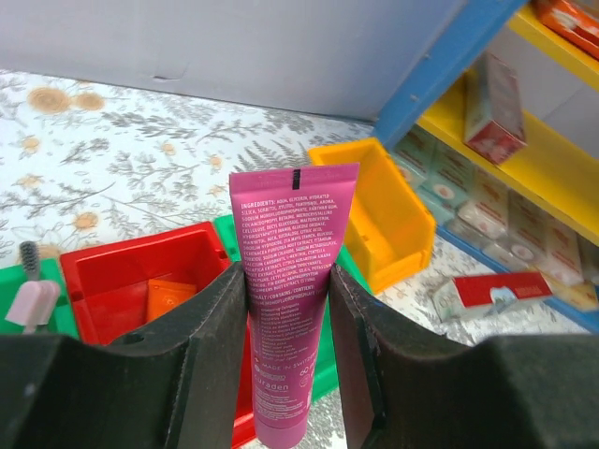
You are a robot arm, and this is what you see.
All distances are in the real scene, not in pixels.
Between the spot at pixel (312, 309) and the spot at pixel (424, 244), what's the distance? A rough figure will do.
They're about 36 cm apart.
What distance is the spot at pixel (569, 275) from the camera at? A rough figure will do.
About 54 cm.
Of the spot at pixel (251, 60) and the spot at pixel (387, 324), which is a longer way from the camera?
The spot at pixel (251, 60), by depth.
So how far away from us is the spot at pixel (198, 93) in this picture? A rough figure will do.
Depth: 52 cm.
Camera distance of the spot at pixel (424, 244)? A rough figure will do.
Maybe 46 cm.
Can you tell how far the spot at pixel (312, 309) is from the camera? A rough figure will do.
Looks like 14 cm.
